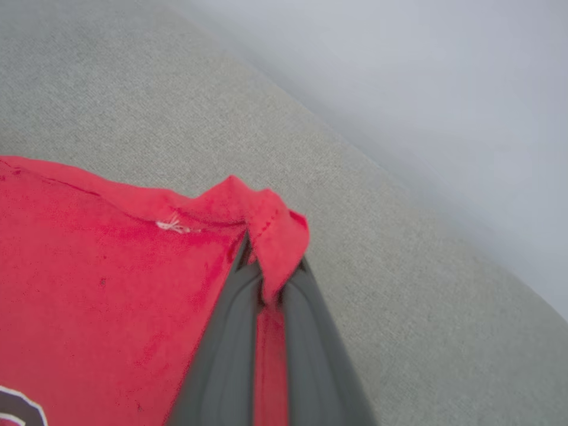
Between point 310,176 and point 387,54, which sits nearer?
point 310,176

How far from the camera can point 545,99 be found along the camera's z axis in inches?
12.63

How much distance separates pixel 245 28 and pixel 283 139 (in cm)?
30.3

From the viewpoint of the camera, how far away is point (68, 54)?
286 millimetres

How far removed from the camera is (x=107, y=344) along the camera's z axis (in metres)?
0.177

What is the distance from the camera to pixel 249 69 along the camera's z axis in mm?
358

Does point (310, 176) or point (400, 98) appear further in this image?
point (400, 98)

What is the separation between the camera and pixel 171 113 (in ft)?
0.942

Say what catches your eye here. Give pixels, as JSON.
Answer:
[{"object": "red hem", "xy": [267, 218]}]

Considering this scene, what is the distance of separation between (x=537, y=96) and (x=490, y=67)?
0.059 m

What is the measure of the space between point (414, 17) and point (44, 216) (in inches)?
16.73

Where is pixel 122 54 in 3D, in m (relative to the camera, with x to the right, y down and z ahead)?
(-0.180, -0.176, 0.304)

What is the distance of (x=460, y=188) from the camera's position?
456 millimetres

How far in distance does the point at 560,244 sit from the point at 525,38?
29.4cm

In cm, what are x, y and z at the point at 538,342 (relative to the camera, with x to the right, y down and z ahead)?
(26.2, 13.4, 30.4)

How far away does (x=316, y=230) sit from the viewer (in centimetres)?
27.6

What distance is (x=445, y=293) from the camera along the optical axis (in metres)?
0.291

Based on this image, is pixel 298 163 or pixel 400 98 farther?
pixel 400 98
